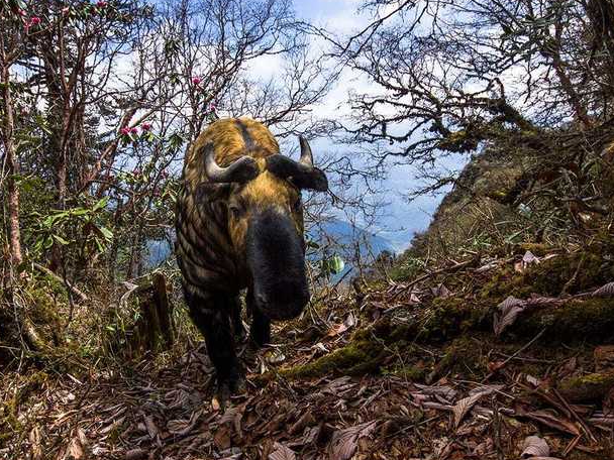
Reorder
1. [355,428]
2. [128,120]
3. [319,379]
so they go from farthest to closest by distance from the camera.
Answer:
[128,120] > [319,379] > [355,428]

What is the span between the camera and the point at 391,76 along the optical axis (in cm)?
1637

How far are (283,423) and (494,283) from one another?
5.04 feet

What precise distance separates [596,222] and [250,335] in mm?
2880

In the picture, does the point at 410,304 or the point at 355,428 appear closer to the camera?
the point at 355,428

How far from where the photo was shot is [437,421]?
2205mm

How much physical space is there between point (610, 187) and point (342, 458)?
220 cm

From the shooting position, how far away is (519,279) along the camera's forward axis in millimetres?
2864

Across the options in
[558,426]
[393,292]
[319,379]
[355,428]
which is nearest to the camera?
[558,426]

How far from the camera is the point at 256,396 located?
331 cm

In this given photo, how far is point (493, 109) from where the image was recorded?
47.6 ft

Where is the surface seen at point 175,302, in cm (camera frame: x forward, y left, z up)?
(697, 194, -106)

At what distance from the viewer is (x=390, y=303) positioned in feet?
12.6

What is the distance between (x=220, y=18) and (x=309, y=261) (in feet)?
30.5

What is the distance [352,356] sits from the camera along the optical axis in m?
3.10

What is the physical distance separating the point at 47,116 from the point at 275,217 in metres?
7.56

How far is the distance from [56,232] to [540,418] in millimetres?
4688

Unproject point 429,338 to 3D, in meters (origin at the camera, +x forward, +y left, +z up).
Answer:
(2.91, -0.74, -0.65)

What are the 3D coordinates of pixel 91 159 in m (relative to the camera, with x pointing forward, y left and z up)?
(10.76, 4.97, 1.62)

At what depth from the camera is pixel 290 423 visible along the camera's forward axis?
2731 mm

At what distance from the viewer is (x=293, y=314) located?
9.08 ft

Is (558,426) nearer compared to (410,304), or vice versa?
(558,426)

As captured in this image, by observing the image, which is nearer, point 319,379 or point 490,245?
point 319,379
